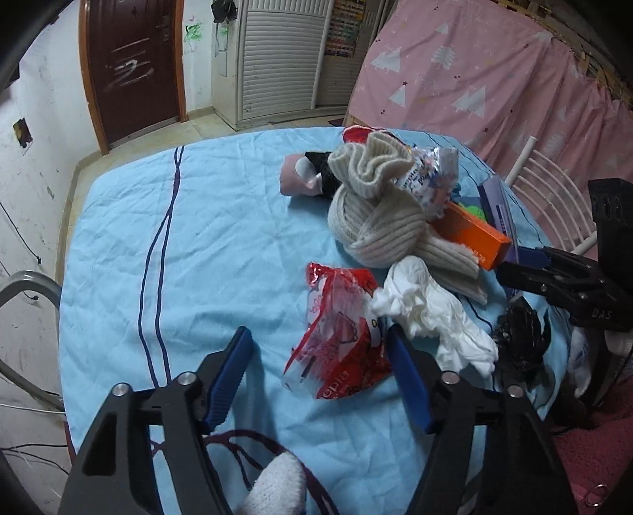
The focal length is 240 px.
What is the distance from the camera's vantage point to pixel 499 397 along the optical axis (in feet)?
0.199

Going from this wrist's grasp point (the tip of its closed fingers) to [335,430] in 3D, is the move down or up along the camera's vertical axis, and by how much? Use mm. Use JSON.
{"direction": "down", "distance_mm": 43}

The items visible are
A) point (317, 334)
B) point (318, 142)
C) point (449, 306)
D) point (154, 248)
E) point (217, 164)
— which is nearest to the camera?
point (317, 334)

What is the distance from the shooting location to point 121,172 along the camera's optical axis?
7.00 inches

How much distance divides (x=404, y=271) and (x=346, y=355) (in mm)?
57

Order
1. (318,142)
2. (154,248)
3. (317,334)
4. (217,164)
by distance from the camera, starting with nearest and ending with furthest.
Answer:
(317,334)
(154,248)
(217,164)
(318,142)

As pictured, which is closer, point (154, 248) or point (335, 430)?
point (335, 430)

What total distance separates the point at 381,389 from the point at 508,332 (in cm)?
10.2

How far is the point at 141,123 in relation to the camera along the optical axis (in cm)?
147.4

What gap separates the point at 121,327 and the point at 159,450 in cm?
7.4

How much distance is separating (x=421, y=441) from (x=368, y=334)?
0.235ft

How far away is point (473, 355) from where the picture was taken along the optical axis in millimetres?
104

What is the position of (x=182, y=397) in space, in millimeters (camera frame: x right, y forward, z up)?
(-44, 62, -41)

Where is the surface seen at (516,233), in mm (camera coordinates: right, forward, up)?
(256, 232, 47)

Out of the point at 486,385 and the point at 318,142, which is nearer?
the point at 486,385

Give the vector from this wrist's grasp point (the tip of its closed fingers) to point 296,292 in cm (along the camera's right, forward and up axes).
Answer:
(-1.2, 1.1, 2.2)

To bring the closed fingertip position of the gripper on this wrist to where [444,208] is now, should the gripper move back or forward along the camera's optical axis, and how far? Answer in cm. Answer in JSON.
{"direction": "forward", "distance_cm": 2.0}

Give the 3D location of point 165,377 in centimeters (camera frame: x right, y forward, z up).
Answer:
(-7.9, 10.0, -5.6)

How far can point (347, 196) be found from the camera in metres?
0.143

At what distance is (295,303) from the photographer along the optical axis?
137mm

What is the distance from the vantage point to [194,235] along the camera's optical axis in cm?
15.3

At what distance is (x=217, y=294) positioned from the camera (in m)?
0.132

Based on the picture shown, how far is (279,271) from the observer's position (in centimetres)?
14.8

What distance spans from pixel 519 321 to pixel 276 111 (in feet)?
7.136

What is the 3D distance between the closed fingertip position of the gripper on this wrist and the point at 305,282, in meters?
0.033

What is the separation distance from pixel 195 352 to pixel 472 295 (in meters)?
0.186

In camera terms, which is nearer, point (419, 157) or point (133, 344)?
point (133, 344)
